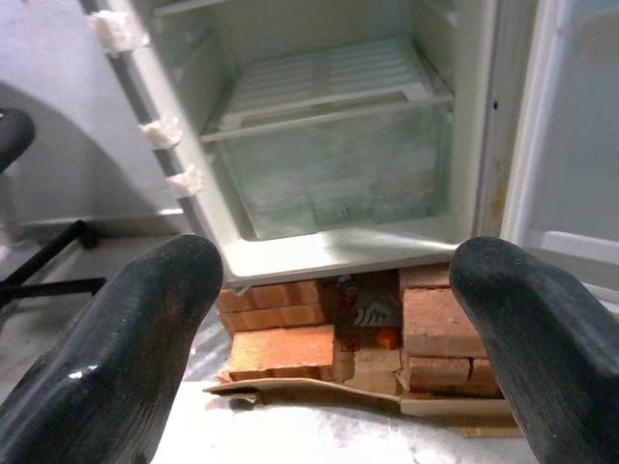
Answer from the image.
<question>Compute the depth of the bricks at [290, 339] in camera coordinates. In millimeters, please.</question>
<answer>approx. 780 mm</answer>
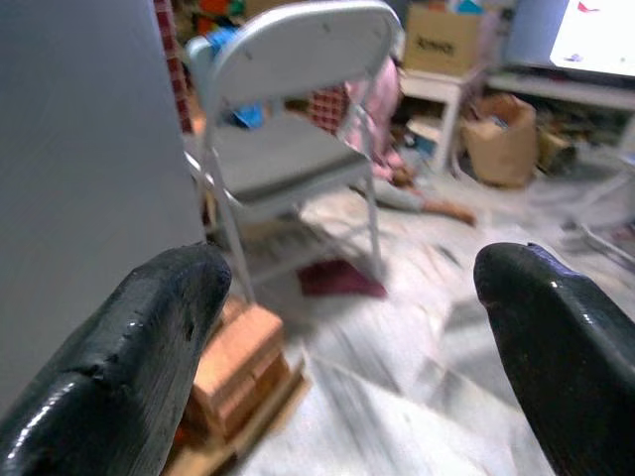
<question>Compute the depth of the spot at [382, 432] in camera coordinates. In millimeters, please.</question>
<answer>approx. 850 mm</answer>
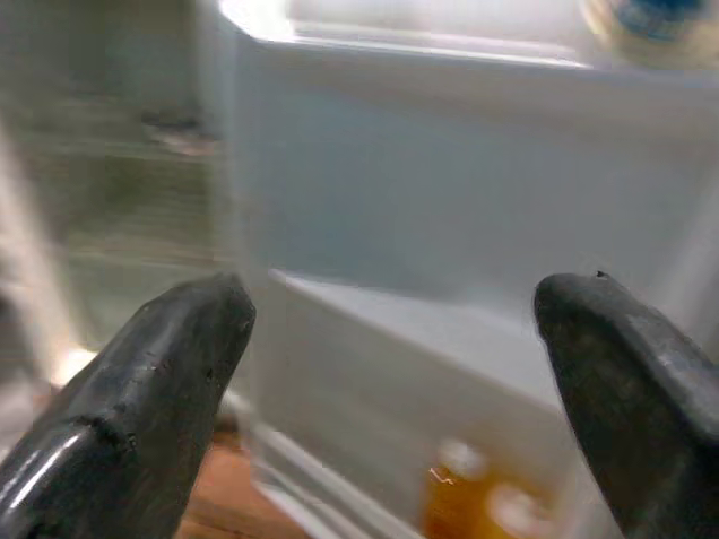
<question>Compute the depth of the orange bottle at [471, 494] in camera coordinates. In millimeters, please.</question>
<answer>approx. 451 mm</answer>
